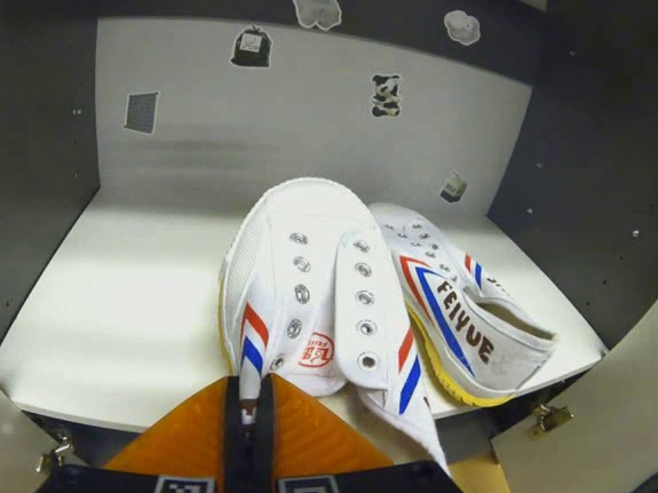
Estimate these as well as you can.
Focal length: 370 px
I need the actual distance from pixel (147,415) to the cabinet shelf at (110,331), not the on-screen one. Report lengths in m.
approx. 0.07 metres
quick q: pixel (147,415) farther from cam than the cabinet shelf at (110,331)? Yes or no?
no
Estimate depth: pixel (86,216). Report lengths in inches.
approx. 11 inches
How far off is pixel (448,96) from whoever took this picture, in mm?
approx. 366 millimetres
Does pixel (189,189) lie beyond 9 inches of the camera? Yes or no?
yes
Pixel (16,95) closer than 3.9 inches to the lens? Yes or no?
no
